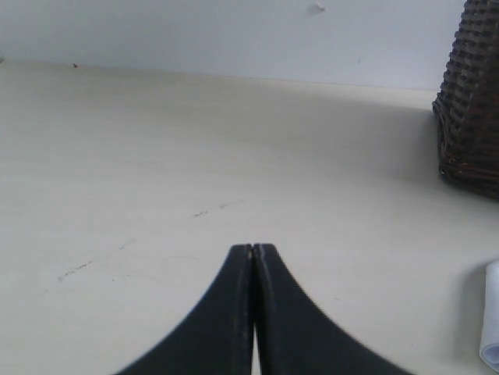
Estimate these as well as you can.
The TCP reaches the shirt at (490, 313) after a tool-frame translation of 186 millimeters to the right, 137 millimeters down and 141 millimeters forward.
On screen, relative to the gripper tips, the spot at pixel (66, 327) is lower.
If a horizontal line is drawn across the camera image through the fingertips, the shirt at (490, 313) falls below it.
